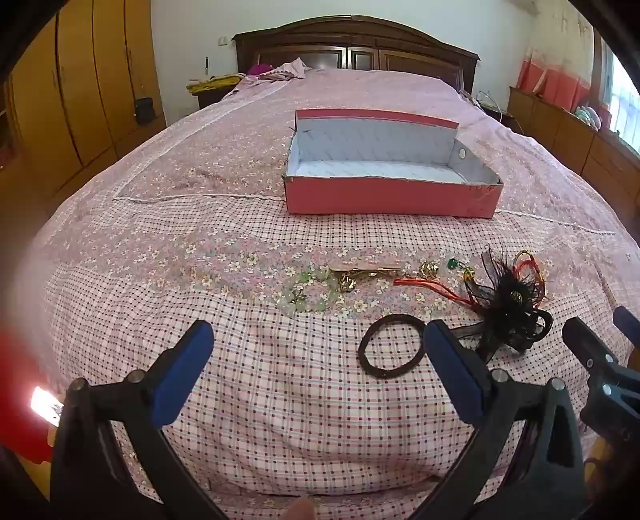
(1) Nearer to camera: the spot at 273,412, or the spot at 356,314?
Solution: the spot at 273,412
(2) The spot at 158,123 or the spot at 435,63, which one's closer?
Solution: the spot at 435,63
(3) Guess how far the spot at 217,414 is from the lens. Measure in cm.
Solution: 15.7 centimeters
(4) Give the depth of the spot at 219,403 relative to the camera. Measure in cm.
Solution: 16.2 centimeters
